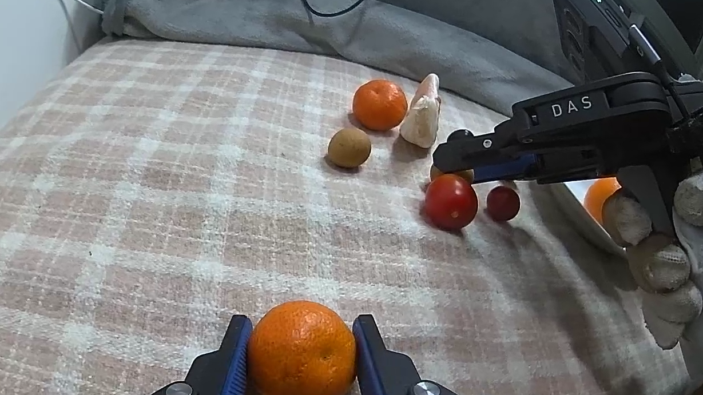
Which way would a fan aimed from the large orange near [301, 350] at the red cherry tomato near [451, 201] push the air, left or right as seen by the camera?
Right
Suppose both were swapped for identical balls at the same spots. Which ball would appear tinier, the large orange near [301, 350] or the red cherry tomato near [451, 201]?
The red cherry tomato
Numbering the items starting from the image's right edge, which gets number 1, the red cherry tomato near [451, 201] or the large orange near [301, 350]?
The red cherry tomato
